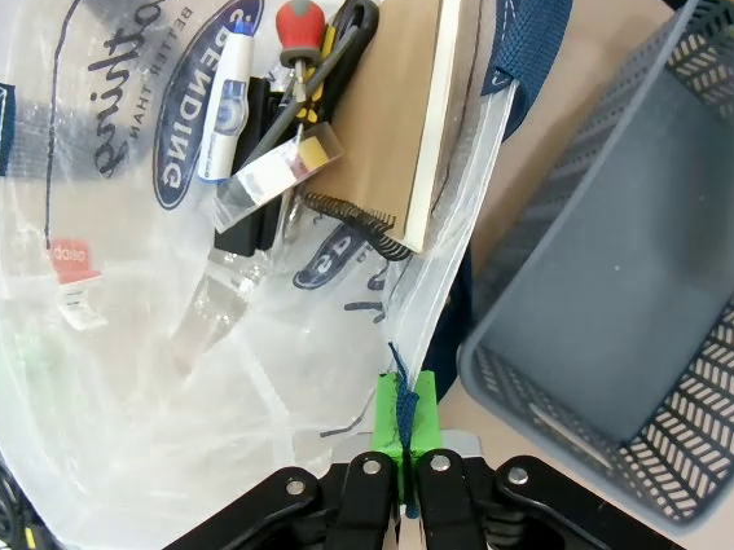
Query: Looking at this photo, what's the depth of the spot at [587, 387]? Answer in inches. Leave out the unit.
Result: 13.0
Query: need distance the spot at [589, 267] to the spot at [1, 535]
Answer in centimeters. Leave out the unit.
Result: 103.2
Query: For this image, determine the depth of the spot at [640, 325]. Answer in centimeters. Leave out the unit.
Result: 32.2
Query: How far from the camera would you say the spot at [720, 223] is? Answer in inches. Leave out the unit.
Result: 12.2
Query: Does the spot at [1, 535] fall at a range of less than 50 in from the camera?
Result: Yes.
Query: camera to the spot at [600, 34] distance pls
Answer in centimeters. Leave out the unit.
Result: 31.6
